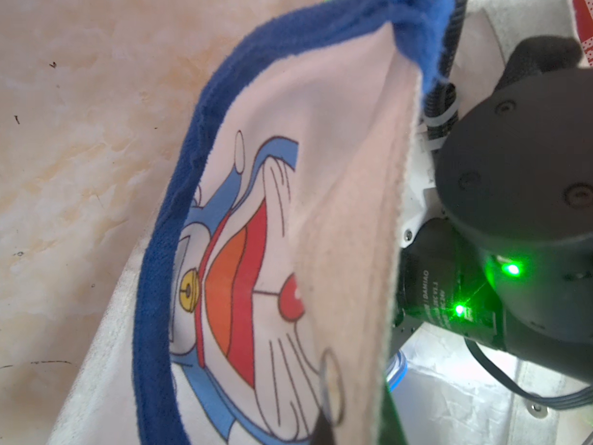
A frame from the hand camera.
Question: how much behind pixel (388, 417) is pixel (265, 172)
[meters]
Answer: Roughly 0.078 m.

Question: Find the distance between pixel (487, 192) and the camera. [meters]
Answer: Maybe 0.080 m.

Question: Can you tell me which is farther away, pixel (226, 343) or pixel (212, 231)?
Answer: Pixel (212, 231) is the more distant one.

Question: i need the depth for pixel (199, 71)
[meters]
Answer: I'd estimate 0.314 m.

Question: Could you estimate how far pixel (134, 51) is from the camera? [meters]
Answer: 0.306 m from the camera.

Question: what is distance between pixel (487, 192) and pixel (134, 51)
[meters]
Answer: Around 0.326 m, point to point.

